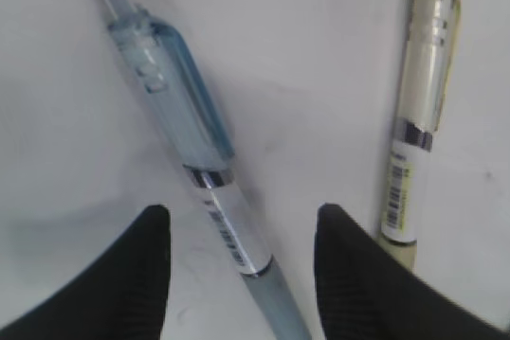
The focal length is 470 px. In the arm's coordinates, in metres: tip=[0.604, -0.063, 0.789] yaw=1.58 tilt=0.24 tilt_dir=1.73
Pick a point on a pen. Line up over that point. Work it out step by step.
Pen: pixel (154, 50)
Spot straight below the gripper: (232, 210)
Gap right in the image: about -0.020 m
Gap up in the image: about 0.047 m
Image right, in the arm's axes = (cos(yaw), sin(yaw)) = (cos(1.58), sin(1.58)) = (-0.009, 1.000)
Image up, in the arm's axes = (-sin(yaw), cos(yaw)) = (-1.000, -0.009)
Move = gap right * image right + gap up * image up = -0.020 * (-0.009, 1.000) + 0.047 * (-1.000, -0.009) = (-0.047, -0.020) m
Target = tip + move = (0.604, -0.063) + (-0.047, -0.020) = (0.557, -0.083) m
Length of the move = sqrt((-0.047)^2 + (-0.020)^2) = 0.051 m
Lined up already (within 0.02 m)? 0.051 >= 0.02, so no
